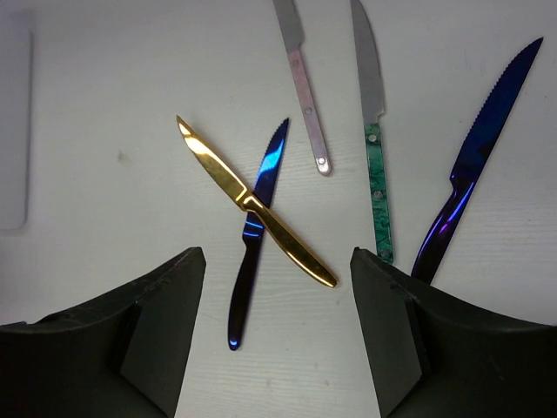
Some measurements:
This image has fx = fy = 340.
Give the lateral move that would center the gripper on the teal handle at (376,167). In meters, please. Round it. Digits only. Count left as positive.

-0.08

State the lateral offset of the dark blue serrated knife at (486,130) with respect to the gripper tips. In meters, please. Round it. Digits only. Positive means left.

-0.15

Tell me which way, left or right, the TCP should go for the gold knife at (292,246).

right

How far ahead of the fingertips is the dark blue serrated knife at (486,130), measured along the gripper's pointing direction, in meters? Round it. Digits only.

0.13

